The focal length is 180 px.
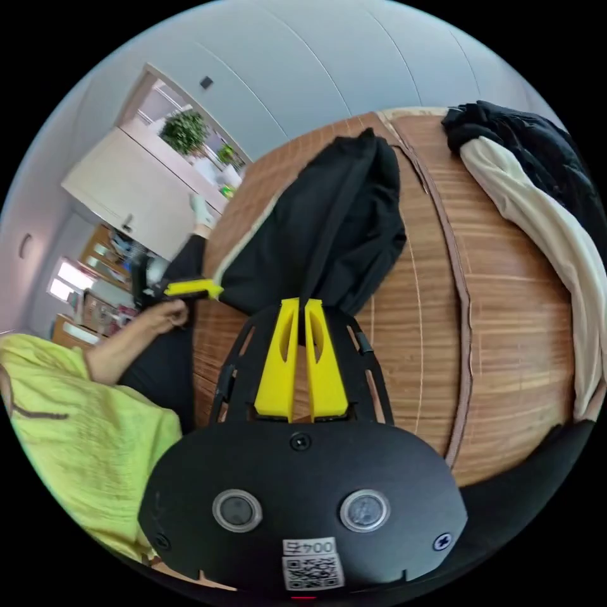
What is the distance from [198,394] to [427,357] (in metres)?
0.500

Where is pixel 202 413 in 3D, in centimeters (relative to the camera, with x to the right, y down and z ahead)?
(-25.7, 25.9, 35.3)

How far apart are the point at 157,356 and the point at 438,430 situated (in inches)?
23.04

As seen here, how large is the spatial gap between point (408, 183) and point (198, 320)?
0.653 m

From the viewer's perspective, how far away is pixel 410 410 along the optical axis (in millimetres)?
174

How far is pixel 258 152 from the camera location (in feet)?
4.032

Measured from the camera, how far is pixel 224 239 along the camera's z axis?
58.0cm

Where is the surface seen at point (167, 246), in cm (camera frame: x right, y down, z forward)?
(-155.1, -71.3, 156.5)

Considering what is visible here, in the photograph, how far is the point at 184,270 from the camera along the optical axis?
53.6 centimetres

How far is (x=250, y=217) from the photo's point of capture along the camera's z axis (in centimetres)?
54.6

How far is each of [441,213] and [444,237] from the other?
5.6 centimetres

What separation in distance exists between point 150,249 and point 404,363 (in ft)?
7.429

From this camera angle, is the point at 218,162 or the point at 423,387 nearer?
the point at 423,387

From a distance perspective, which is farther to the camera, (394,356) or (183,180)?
(183,180)

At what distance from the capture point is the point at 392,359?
0.684ft

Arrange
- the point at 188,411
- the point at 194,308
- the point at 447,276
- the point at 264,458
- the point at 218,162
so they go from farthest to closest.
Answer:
the point at 218,162 → the point at 194,308 → the point at 188,411 → the point at 447,276 → the point at 264,458

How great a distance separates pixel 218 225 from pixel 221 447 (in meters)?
0.841

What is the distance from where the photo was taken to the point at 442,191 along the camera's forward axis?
238 mm

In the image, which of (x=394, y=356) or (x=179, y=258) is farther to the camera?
(x=179, y=258)

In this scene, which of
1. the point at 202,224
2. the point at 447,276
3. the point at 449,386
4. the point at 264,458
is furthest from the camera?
the point at 202,224

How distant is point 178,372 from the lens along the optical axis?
0.387 m

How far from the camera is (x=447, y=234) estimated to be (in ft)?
0.704

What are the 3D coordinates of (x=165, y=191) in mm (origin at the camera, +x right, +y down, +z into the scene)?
(-1623, -1368, 1395)
